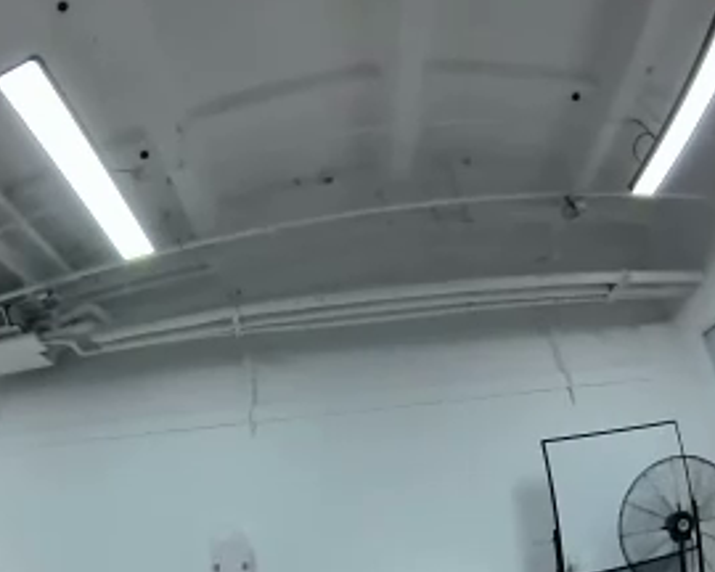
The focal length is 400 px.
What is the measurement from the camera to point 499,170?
11.505ft

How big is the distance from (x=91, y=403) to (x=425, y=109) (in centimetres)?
334.7

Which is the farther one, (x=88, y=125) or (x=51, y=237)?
(x=51, y=237)

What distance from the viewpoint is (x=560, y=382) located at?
124.70 inches

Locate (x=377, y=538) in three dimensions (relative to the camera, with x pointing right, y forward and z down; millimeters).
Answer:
(228, 2340, 1584)

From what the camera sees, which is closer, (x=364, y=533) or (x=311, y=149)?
(x=364, y=533)

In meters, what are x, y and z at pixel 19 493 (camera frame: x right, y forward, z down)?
(-2.641, 2.121, 1.567)

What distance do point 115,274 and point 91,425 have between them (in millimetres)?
1269

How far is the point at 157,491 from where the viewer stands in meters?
2.320

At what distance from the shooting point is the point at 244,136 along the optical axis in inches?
106.84

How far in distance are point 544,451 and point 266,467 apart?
1.867 metres

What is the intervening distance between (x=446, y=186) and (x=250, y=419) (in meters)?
2.422

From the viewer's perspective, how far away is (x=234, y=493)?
7.824ft

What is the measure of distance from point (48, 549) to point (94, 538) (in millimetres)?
434

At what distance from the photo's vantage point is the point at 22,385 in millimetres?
2714

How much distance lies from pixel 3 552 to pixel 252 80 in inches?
155.18

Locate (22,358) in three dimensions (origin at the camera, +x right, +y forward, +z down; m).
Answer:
(-2.689, 2.496, 0.444)

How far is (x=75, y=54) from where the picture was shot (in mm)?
1840

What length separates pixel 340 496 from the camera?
2.473 metres

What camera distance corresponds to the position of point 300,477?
2.512 meters

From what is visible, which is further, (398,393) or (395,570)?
(398,393)
